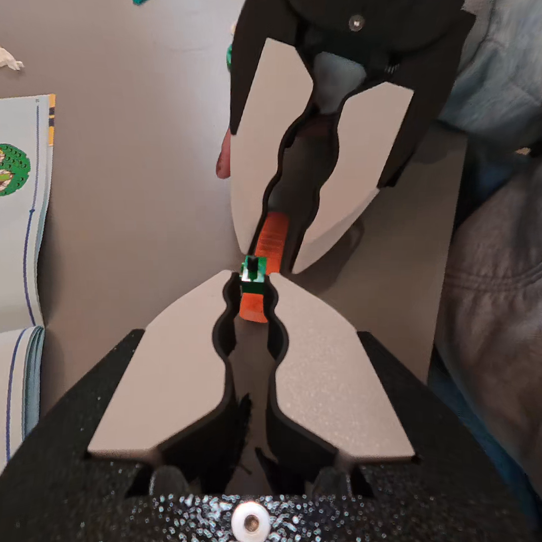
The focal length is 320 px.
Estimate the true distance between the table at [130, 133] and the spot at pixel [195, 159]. About 2.1 inches, straight-line.
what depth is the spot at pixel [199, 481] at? 5.0 inches, roughly.
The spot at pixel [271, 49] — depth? 5.8 inches, roughly.
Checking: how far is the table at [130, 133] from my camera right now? Around 9.2 inches.
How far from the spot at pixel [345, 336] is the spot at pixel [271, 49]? I get 5.0 inches.
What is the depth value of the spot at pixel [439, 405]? Its depth is about 2.9 inches.
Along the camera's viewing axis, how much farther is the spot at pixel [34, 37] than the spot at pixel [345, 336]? The spot at pixel [34, 37] is 7.5 inches farther back.
